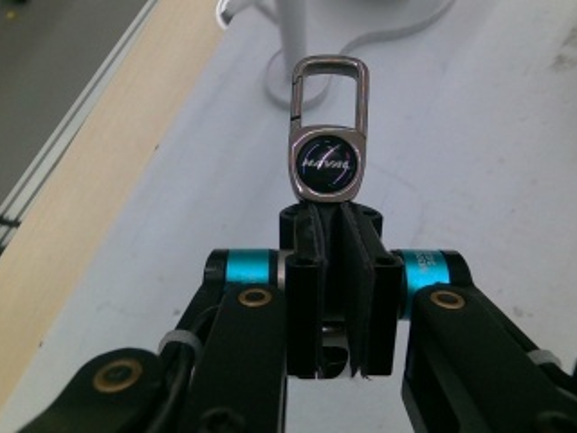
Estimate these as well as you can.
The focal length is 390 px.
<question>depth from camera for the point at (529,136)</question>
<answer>~34.0 centimetres.</answer>
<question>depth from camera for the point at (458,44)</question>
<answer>~35.7 centimetres.</answer>
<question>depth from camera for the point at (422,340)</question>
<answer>~7.1 centimetres.</answer>
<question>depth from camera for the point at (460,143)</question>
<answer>~34.2 centimetres.</answer>
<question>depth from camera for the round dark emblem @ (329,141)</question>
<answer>~12.5 centimetres.</answer>
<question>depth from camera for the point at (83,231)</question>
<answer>~36.7 centimetres.</answer>
